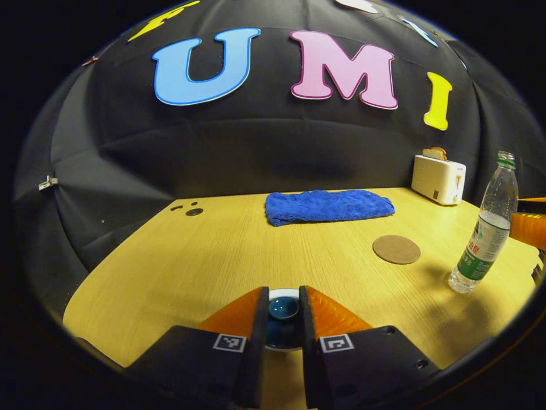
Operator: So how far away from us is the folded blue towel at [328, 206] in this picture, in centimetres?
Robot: 44.4 centimetres
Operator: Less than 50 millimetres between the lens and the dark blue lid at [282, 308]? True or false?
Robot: false
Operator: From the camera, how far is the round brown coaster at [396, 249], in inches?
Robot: 10.4 inches
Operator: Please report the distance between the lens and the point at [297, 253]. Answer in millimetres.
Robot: 298 millimetres
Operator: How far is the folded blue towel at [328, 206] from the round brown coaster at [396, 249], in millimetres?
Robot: 218 millimetres
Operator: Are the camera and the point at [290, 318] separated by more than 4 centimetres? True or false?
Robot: true
